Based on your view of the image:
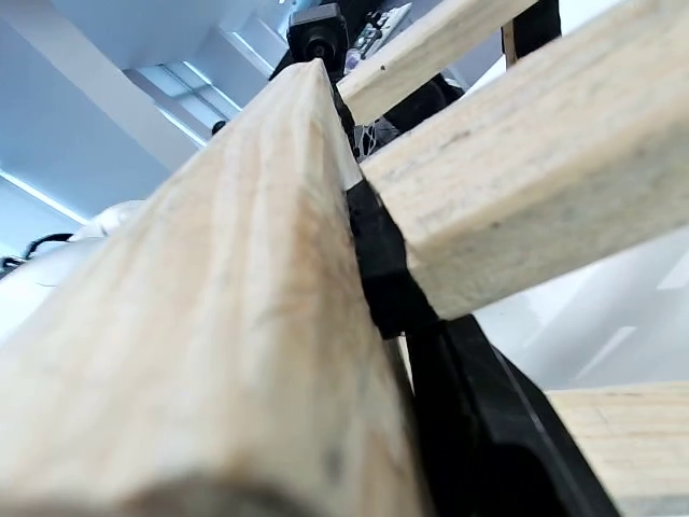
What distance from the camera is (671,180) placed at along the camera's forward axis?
0.154 ft

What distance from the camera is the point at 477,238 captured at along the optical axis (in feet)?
0.17

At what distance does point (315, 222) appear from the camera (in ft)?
0.20

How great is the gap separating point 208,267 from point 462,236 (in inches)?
1.65

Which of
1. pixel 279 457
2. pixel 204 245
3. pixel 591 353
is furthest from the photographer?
pixel 591 353

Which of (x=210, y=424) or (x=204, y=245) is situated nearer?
(x=210, y=424)

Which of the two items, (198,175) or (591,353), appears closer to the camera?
(198,175)

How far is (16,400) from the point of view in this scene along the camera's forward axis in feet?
0.16

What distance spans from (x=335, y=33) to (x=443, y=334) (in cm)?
24.6

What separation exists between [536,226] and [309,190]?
40 millimetres

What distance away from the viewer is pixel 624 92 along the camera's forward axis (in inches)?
1.99

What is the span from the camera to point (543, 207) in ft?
0.16

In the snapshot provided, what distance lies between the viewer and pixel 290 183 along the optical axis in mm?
65

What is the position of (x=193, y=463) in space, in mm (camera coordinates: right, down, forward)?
(-16, 20, 35)

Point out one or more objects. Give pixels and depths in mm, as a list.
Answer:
- board (214, 323): 46 mm
- leg (537, 163): 52 mm

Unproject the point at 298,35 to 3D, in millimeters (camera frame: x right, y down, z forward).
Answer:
(-30, -173, 232)

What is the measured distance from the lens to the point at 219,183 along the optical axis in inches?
2.80

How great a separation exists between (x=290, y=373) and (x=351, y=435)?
0.01 meters
